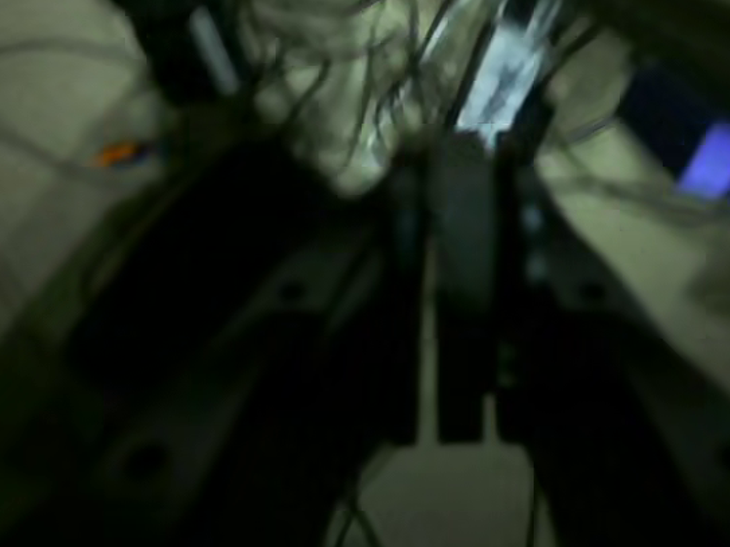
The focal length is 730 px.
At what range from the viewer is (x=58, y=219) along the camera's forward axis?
693 mm

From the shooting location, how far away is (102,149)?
661 millimetres

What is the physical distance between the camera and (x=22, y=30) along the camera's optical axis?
2.028 ft

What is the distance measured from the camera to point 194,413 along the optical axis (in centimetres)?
7.1

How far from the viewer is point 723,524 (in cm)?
5.5

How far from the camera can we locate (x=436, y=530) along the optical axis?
84.9 cm

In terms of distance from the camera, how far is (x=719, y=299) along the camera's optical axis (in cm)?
70.5

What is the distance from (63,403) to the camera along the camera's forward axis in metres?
0.781

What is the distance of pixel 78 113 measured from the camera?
648 millimetres

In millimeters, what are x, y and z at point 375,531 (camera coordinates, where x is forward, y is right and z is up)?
(854, 17, -291)
